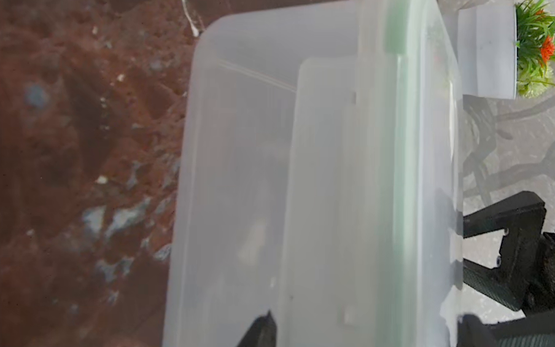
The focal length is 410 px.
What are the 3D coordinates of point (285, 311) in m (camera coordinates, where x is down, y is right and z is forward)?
(0.027, 0.003, 0.096)

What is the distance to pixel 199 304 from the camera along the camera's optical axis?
142mm

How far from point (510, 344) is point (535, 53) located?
1.417 feet

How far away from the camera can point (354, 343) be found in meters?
0.088

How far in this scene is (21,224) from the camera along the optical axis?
0.100 m

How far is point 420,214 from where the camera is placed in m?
0.088

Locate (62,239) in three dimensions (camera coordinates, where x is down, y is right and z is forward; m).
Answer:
(0.012, -0.046, 0.108)

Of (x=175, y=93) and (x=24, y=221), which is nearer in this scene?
(x=24, y=221)

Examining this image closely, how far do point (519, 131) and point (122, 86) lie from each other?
70.0cm

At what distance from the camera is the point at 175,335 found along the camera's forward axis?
0.140 m

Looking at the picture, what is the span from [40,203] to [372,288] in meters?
0.072

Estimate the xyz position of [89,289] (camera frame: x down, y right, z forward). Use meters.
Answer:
(0.024, -0.042, 0.115)

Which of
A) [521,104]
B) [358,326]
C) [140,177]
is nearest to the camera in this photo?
[358,326]

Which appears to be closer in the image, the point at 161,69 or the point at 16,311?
the point at 16,311

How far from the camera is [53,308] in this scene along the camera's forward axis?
4.25 inches

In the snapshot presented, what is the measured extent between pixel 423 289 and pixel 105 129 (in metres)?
0.084

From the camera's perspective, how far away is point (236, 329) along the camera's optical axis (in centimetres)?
14.2

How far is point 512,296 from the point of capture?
24.1cm

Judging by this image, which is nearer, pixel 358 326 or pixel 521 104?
pixel 358 326

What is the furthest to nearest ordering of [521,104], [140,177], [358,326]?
[521,104], [140,177], [358,326]

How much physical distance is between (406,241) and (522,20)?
503 millimetres

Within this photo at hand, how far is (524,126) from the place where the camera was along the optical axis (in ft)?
2.095

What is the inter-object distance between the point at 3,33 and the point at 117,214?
0.047 metres
